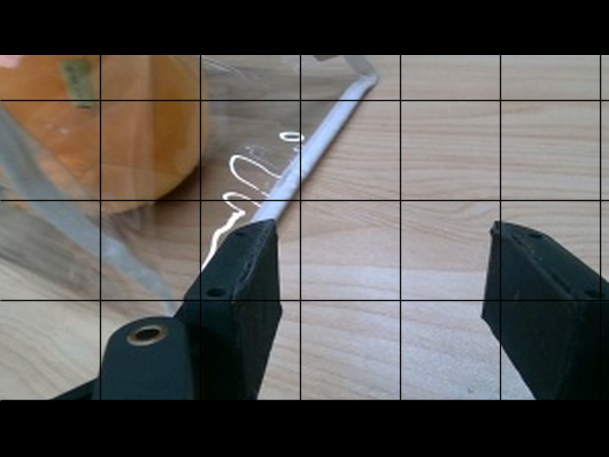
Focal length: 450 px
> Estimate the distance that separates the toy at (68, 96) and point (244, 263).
0.148 meters
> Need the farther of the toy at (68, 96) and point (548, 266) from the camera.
the toy at (68, 96)
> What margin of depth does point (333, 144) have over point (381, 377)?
0.097 meters
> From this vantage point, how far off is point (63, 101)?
0.192 meters
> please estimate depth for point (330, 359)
0.168 meters
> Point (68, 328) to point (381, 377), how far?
0.156 meters
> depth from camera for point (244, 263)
0.086 meters
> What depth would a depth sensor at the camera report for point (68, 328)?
0.224 meters
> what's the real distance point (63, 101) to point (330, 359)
0.150 meters
